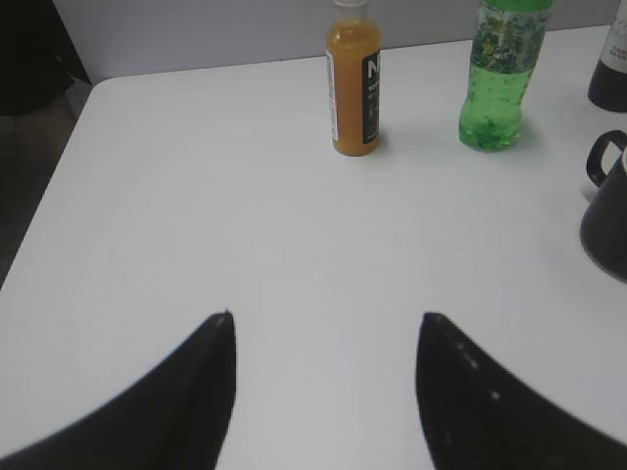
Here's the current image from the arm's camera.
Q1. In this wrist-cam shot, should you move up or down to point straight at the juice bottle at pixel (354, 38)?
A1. It has to go up to point at the juice bottle at pixel (354, 38).

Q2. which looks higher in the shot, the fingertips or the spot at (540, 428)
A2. In the shot, the fingertips appear higher than the spot at (540, 428).

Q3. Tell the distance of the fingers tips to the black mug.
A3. Looks like 0.312 m.

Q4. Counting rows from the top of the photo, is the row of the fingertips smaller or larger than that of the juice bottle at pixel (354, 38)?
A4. The row number is larger for the fingertips.

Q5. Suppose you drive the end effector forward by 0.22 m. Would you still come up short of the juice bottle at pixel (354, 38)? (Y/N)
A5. Y

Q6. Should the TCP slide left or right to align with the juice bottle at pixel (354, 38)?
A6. Right!

